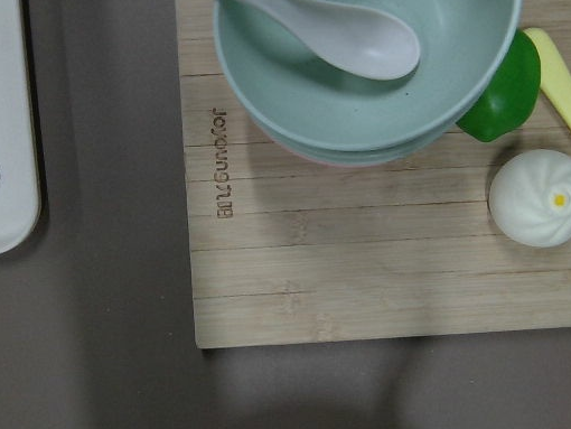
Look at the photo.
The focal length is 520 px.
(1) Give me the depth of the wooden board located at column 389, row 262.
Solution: 33.6 cm
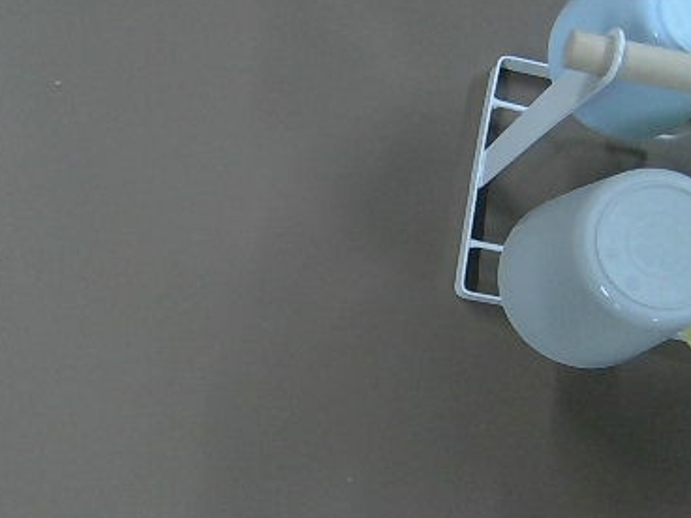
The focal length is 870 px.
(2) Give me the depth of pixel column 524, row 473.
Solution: 45.2 cm
